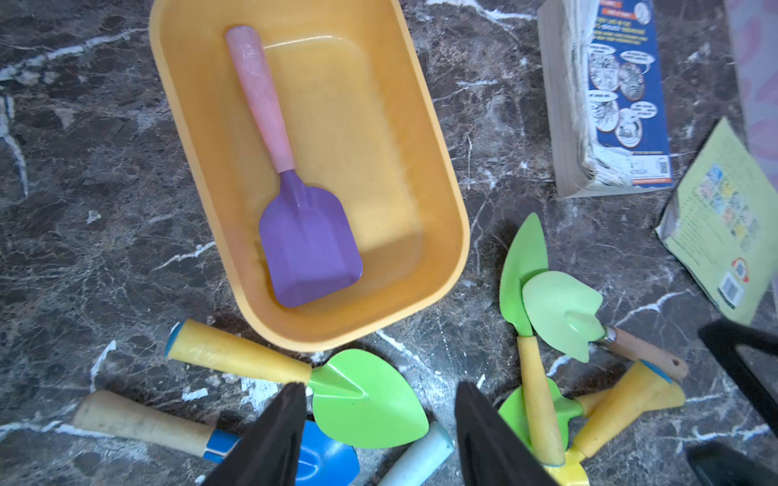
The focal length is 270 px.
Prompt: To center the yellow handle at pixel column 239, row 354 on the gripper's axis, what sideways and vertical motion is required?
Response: left by 4.0 inches and down by 2.7 inches

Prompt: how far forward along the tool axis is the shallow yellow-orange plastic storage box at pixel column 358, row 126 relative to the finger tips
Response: approx. 8.0 inches

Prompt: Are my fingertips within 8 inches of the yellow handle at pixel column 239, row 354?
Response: yes

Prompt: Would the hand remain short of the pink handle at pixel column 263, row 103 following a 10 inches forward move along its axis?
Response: no

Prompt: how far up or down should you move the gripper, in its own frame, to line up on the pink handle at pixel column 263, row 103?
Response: up by 3.2 inches

